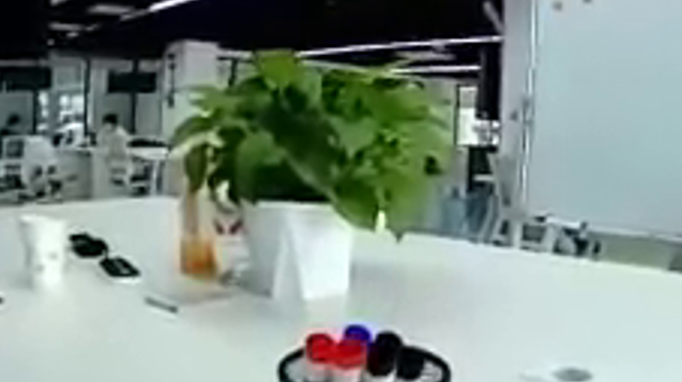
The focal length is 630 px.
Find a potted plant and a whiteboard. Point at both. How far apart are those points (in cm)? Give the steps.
Potted plant: pixel (319, 151), depth ≈ 75.8 cm
Whiteboard: pixel (674, 91), depth ≈ 125.5 cm
Offset across the image ≈ 74.9 cm
Depth offset = 125.5 - 75.8 = 49.7 cm
Distance = sqrt(offset across the image^2 + depth offset^2) = sqrt(74.9^2 + 49.7^2) = 89.9 cm
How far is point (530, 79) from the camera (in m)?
1.48
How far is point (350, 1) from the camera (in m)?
5.31
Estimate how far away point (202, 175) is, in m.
0.88
